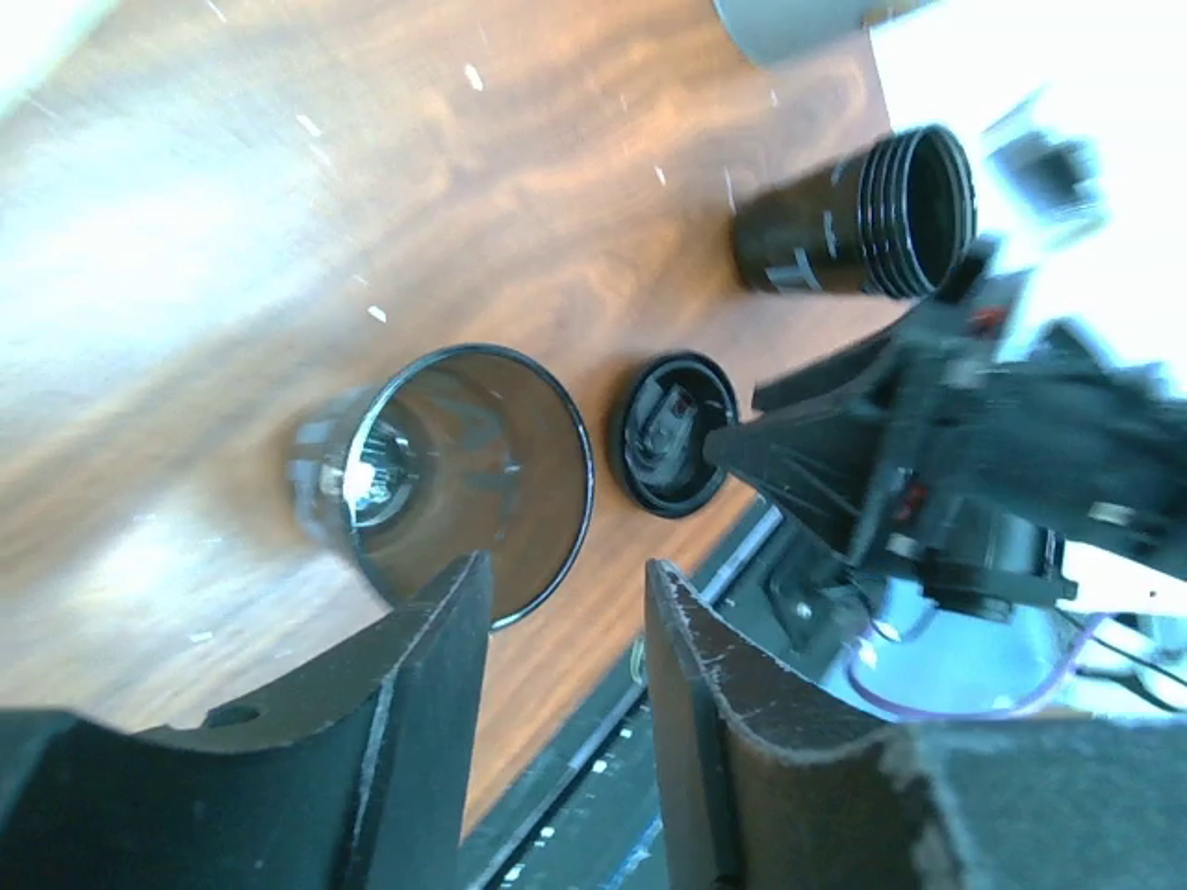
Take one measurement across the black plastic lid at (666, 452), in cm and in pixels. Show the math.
True span ≈ 8.7 cm
Edge pixels: (653, 512), (688, 353)
Span in pixels = √((688 - 653)² + (512 - 353)²) = 163 px
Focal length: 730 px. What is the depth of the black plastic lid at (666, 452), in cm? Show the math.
Distance = focal length · true span / span in pixels = 730 · 8.7 / 163 = 39.0 cm
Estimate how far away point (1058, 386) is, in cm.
23.0
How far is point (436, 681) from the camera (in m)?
0.097
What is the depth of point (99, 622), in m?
0.232
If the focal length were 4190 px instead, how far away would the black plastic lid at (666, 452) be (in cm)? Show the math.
Distance = focal length · true span / span in pixels = 4190 · 8.7 / 163 = 223.6 cm
